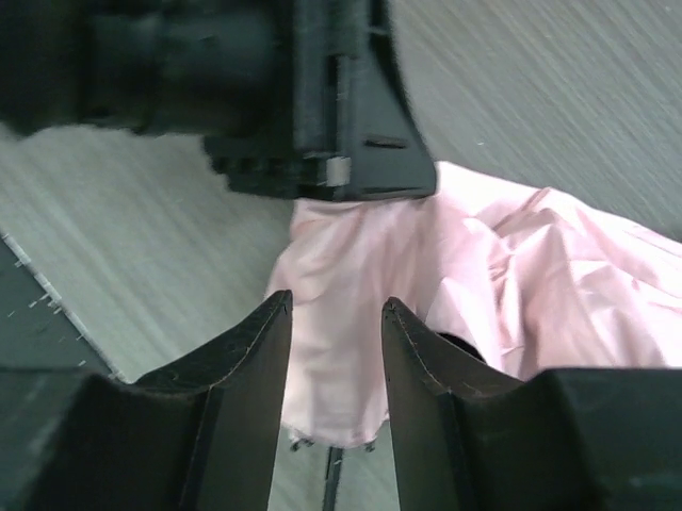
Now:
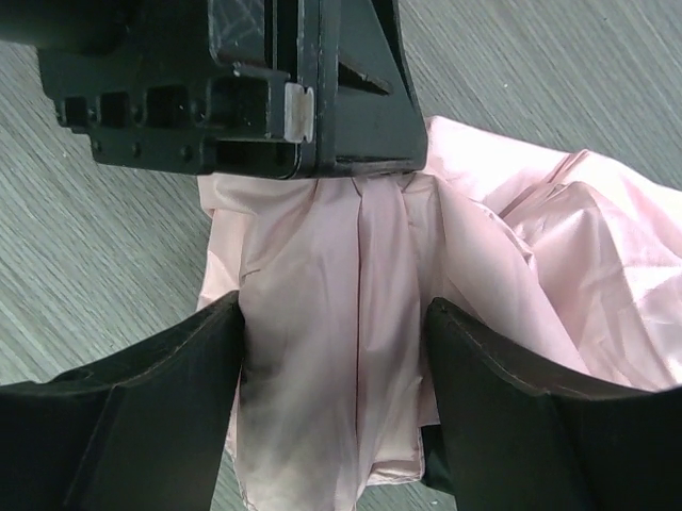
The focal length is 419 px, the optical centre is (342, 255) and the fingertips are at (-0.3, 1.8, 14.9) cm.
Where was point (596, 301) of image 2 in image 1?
[553, 285]
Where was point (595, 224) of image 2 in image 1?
[554, 234]
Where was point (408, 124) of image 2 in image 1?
[419, 165]
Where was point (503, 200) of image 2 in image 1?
[492, 218]
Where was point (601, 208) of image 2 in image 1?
[559, 224]
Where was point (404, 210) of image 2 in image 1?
[414, 226]
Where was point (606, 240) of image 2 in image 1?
[560, 244]
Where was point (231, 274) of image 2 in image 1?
[297, 268]
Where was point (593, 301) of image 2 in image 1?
[551, 285]
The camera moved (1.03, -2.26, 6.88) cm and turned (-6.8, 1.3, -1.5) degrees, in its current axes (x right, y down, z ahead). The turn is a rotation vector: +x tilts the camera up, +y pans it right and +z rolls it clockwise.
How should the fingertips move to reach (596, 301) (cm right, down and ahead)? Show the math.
Same point in image 1: (553, 285)
Lens distortion: small
Corrected for the turn = (553, 285) rotated by (6.8, -1.3, 1.5) degrees = (541, 240)
Parallax in y = 240 - 301 = -61 px
Pixels from centre = 240 - 255 = -15 px
Depth = (focal length * move down - pixels from centre * move ahead) / parallax = (419 * (-2.26) - (-15) * 6.88) / (-61) = (-946.94 - (-103.2)) / (-61) = -843.74 / (-61) = 13.8 cm
Right of the camera: about 8.5 cm
Down from the camera: about 1.6 cm
From the fingertips = (right, down, depth) - fingertips = (8.5, 1.6, 13.8) - (-0.3, 1.8, 14.9) = (8.8, -0.2, -1.1) cm
If I closed now, would that point be between the fingertips? no
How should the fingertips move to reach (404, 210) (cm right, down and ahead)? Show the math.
Same point in image 1: (414, 226)
Lens distortion: small
Corrected for the turn = (414, 226) rotated by (6.8, -1.3, 1.5) degrees = (407, 177)
Parallax in y = 177 - 210 = -33 px
Pixels from centre = 177 - 255 = -78 px
Depth = (focal length * move down - pixels from centre * move ahead) / parallax = (419 * (-2.26) - (-78) * 6.88) / (-33) = (-946.94 - (-536.64)) / (-33) = -410.3 / (-33) = 12.4 cm
Right of the camera = (x - centre x) * depth / focal length = (404 - 342) * 12.4 / 419 = 1.8 cm
Down from the camera = (y - centre y) * depth / focal length = (210 - 255) * 12.4 / 419 = -1.3 cm
From the fingertips = (right, down, depth) - fingertips = (1.8, -1.3, 12.4) - (-0.3, 1.8, 14.9) = (2.1, -3.1, -2.5) cm
If I closed now, would that point be between the fingertips? no
